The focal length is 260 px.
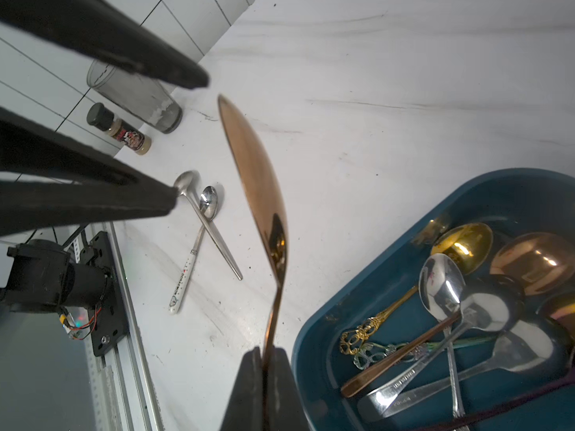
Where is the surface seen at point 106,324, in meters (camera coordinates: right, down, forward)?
(-0.285, 0.161, 0.392)

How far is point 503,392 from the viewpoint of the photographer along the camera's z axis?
21.7cm

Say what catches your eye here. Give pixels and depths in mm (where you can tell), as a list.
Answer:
- grey glass [134, 97]
- spice jar [119, 132]: 451 mm

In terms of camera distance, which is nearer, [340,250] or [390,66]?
[340,250]

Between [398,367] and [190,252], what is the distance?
0.291m

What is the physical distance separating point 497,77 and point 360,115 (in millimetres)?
134

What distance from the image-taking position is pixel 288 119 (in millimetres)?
386

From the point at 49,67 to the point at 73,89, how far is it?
0.150 feet

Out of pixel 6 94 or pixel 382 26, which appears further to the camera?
pixel 6 94

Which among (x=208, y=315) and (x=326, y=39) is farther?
(x=326, y=39)

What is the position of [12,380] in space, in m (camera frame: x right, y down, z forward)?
(-0.523, 0.294, 0.456)

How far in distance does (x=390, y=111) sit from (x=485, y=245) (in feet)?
0.563

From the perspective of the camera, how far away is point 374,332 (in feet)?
0.856

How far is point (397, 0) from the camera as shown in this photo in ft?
1.217

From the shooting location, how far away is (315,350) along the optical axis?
0.246 m

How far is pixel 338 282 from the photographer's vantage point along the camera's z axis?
0.290m

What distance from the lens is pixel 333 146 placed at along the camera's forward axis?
1.123 feet

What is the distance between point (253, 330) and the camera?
31.1cm
